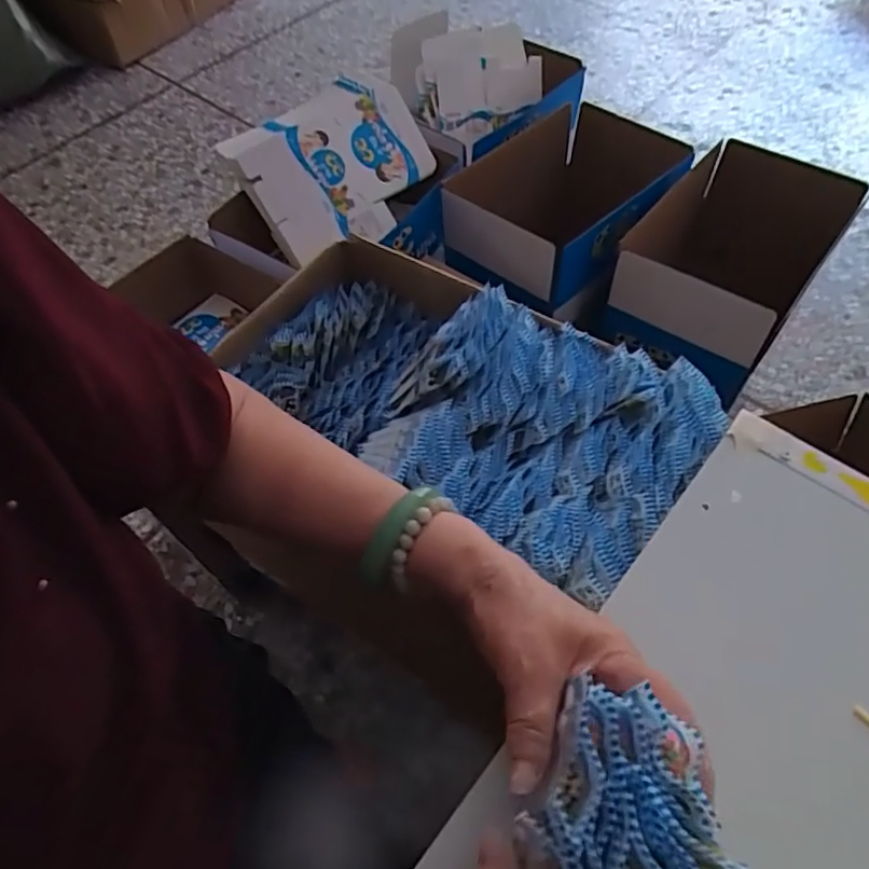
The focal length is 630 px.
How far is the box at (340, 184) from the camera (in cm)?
90.8
